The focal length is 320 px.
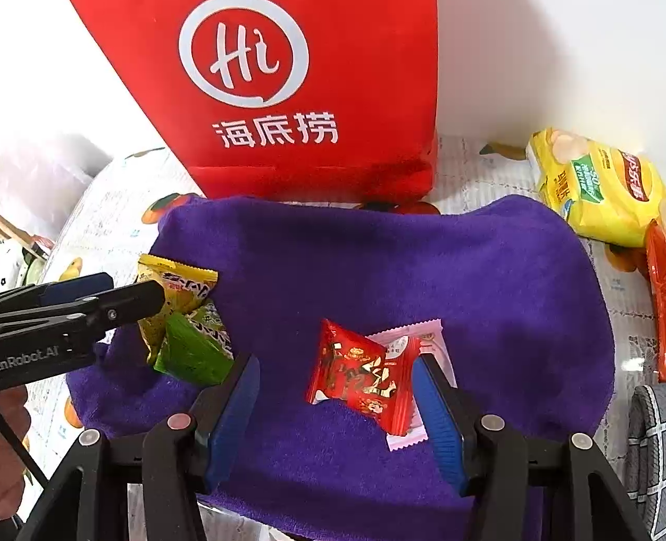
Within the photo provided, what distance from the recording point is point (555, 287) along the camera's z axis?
6.86 inches

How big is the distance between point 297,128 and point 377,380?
0.168 m

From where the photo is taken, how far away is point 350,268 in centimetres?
23.4

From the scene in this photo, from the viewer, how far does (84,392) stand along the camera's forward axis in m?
0.179

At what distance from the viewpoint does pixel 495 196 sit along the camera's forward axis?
0.858 feet

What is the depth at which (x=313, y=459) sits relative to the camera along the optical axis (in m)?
0.177

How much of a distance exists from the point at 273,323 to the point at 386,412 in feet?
0.353

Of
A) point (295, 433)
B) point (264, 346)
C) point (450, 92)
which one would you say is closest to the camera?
point (295, 433)

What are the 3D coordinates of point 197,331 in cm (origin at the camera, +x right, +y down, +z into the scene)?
(-8.2, 3.6, 18.1)

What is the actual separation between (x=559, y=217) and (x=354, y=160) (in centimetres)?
16.0

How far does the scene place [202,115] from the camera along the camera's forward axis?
0.202 meters

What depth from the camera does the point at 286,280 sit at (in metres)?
0.241

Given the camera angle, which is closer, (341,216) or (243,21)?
(243,21)

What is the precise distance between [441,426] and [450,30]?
288mm

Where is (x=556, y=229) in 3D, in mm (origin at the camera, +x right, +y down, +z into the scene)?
(158, -30, 187)

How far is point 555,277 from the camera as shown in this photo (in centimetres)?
17.7

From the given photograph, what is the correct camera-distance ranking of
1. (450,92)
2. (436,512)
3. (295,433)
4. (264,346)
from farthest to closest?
(450,92) > (264,346) > (295,433) > (436,512)

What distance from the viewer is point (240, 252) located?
25.3 cm

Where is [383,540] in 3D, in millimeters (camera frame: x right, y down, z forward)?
(26, 140, 122)

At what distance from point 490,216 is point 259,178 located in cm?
18.8

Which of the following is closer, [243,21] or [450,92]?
[243,21]

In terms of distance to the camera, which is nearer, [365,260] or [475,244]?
[475,244]

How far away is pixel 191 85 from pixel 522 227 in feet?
0.819
